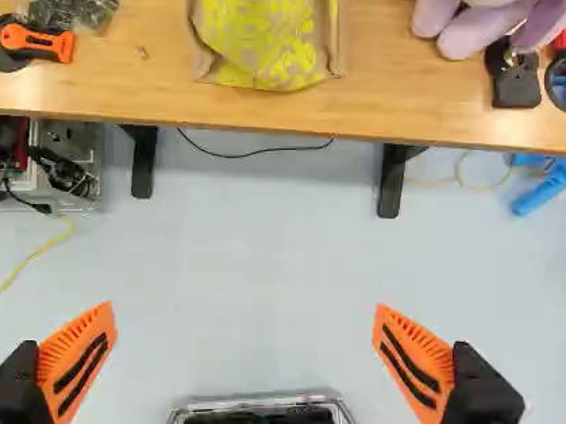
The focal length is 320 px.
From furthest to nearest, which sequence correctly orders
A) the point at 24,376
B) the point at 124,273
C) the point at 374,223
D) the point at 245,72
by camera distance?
the point at 374,223 > the point at 124,273 > the point at 245,72 > the point at 24,376

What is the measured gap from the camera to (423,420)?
132 millimetres

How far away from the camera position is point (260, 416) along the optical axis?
949mm

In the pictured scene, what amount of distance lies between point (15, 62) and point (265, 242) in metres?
0.86

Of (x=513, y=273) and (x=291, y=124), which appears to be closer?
(x=291, y=124)

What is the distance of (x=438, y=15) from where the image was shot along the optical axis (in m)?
0.48

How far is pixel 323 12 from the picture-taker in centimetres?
40.3

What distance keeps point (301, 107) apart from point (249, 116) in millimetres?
77

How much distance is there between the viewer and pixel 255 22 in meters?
0.30

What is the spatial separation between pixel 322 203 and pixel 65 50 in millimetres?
911

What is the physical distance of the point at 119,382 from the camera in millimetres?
1024

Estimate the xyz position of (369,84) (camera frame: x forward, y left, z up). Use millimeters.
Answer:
(502, -122, 182)

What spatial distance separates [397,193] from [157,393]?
3.620 ft

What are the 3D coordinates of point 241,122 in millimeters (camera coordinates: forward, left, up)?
(475, 62, 129)

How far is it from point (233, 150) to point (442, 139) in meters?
0.83

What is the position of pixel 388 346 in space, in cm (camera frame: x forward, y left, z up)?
(16.6, -5.3, -6.9)

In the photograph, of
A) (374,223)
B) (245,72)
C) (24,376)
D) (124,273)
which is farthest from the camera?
(374,223)

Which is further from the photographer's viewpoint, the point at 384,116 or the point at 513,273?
the point at 513,273

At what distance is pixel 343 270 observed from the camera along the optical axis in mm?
1184

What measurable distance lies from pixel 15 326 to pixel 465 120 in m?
1.41

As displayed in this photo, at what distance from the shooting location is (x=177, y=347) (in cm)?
107.1

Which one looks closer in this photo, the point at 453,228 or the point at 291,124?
the point at 291,124

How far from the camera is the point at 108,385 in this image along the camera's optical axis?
3.339 ft
